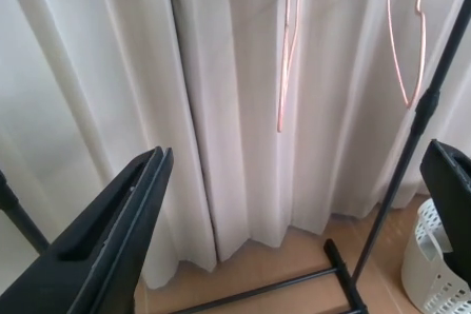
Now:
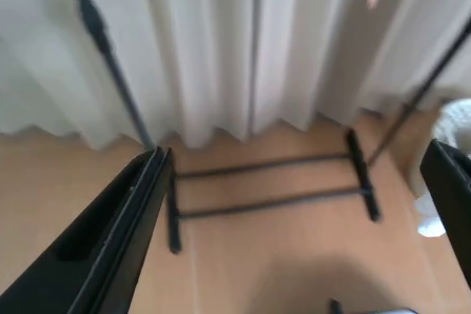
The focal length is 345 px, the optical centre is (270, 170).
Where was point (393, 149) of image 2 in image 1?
[377, 255]
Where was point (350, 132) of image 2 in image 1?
[327, 242]
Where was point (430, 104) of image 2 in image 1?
[405, 202]
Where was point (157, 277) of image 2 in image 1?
out of view
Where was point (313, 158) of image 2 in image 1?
[292, 279]
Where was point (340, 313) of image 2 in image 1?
out of view
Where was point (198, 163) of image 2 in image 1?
[163, 303]
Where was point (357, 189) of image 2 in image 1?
[348, 309]
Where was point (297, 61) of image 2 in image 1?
[256, 180]
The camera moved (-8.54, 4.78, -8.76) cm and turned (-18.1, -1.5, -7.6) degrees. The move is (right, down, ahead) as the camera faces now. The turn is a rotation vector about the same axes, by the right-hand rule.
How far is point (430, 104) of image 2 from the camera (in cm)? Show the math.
Match in image 1: (405, 202)
Lens distortion: small
Corrected for the turn = (405, 202) rotated by (18.1, 1.5, 7.6) degrees = (419, 111)
Shift in x = 419 - 430 = -11 px
Pixels from centre = 419 - 270 = 149 px
Depth = (focal length * move right - pixels from centre * move ahead) / shift = (345 * (-8.54) - 149 * (-8.76)) / (-11) = (-2946.3 - (-1305.24)) / (-11) = -1641.06 / (-11) = 149.2 cm
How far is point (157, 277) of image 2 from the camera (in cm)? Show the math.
Match in image 1: out of view, so can't triangulate
Estimated depth: about 115.9 cm
